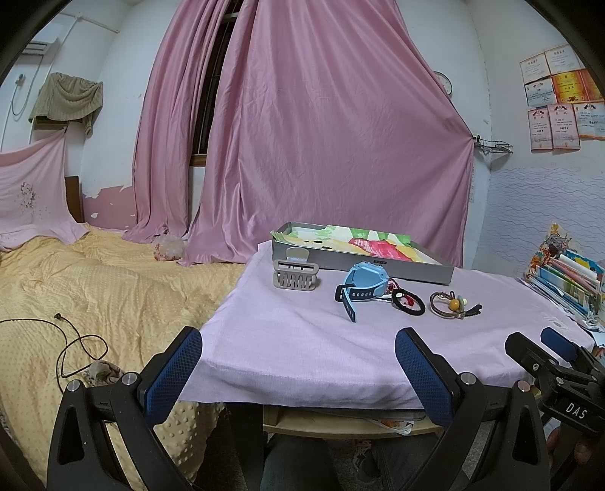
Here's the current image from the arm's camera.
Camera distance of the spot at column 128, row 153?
About 50.5 in.
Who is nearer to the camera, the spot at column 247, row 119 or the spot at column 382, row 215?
The spot at column 247, row 119.
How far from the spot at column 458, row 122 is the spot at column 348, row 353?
About 59.4 in.
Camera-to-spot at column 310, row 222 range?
About 46.4 in.
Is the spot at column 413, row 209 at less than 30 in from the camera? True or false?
False.
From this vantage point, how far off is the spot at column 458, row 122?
About 37.6 in.
